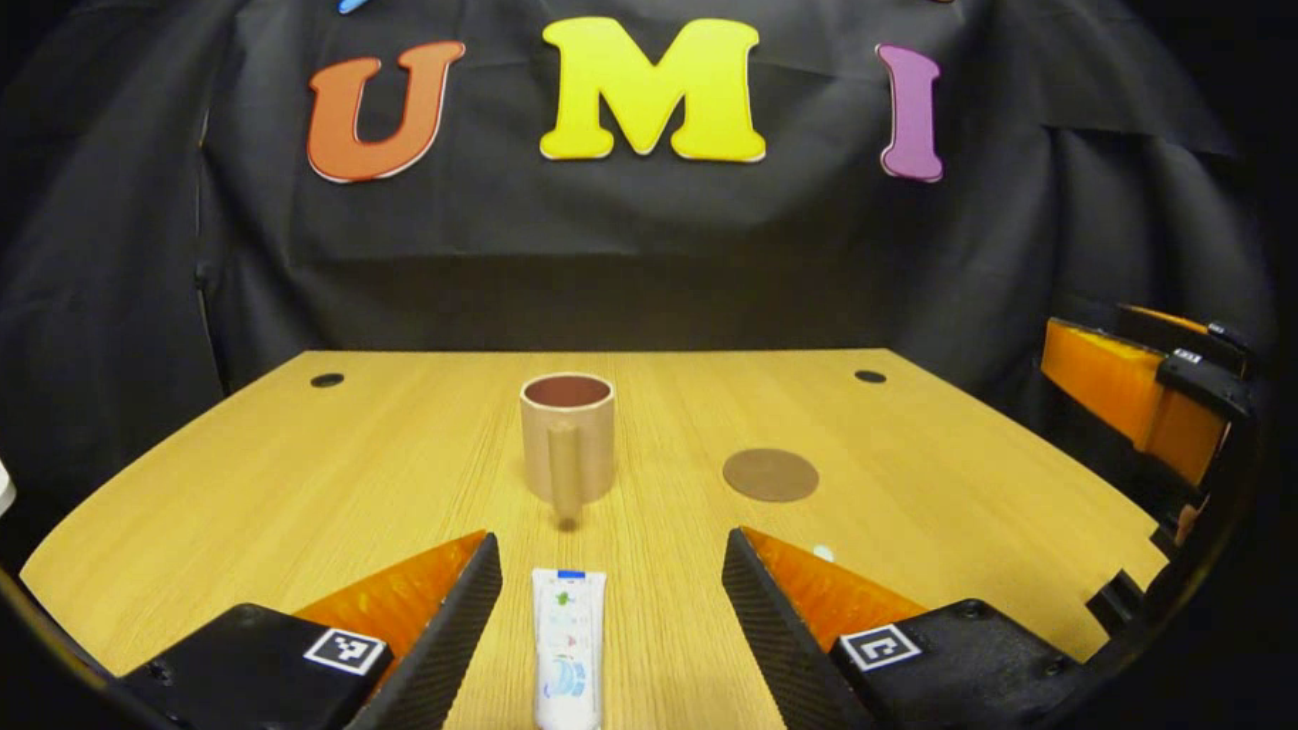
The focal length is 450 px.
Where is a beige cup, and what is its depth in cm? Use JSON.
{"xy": [567, 462], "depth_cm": 29.5}
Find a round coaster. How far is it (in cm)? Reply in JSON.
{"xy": [769, 476], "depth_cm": 37.1}
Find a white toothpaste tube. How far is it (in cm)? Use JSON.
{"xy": [567, 590], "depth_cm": 24.4}
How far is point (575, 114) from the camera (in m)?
0.568
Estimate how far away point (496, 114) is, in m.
0.568
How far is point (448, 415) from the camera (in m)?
0.481
